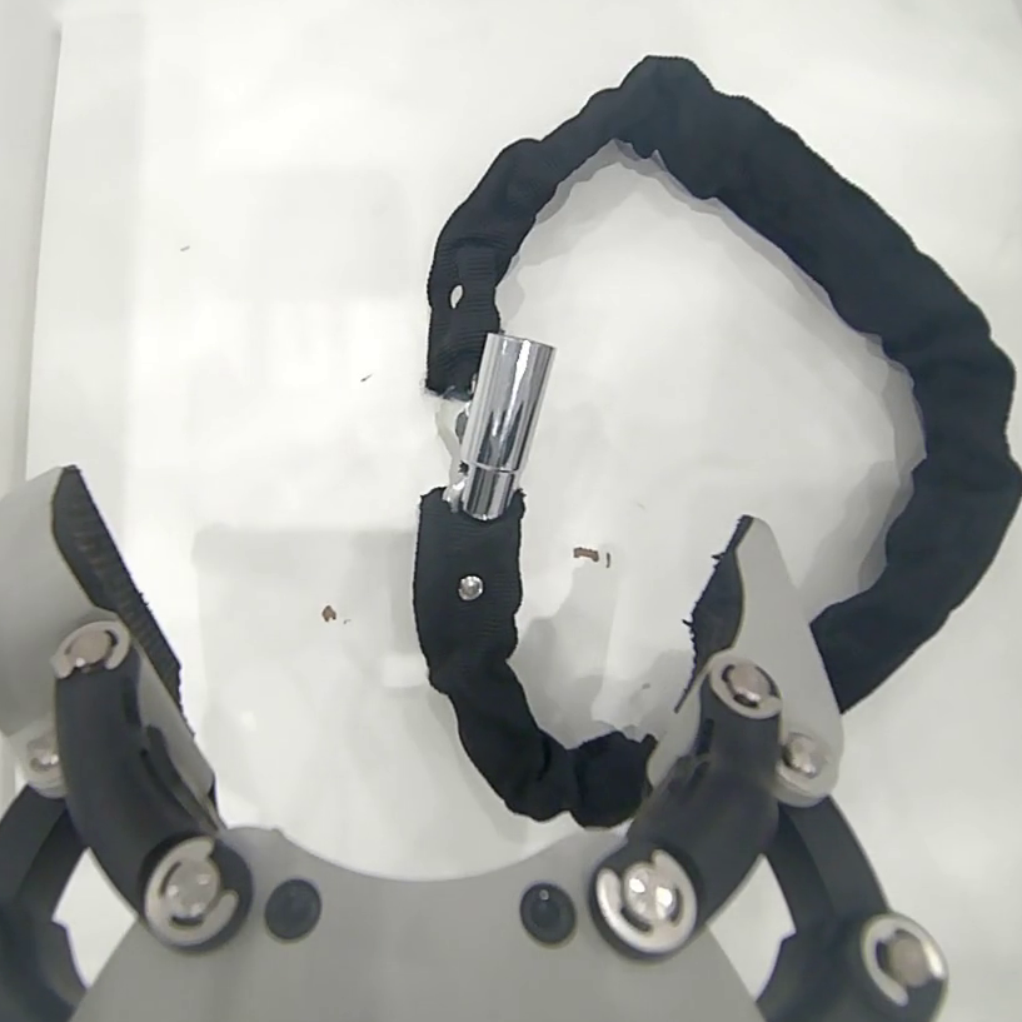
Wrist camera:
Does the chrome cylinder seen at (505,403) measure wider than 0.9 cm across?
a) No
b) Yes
b) Yes
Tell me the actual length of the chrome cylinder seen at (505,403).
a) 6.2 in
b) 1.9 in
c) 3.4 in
b) 1.9 in
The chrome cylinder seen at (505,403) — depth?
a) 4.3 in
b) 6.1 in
b) 6.1 in
